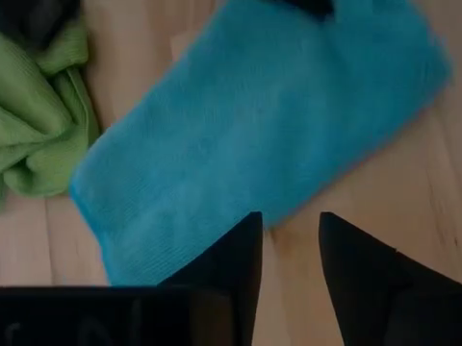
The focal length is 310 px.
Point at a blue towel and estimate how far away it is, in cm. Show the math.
Pixel: (291, 90)
Endpoints: (191, 47), (305, 201)
Size in the image = sqrt((305 - 191)**2 + (201 - 47)**2) = 192 px
True size ~ 10.4 cm
Distance = focal length * true size / size in the image = 310 * 10.4 / 192 = 16.8 cm
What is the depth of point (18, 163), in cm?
23.8
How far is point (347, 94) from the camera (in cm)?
14.8
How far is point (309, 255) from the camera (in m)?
0.16
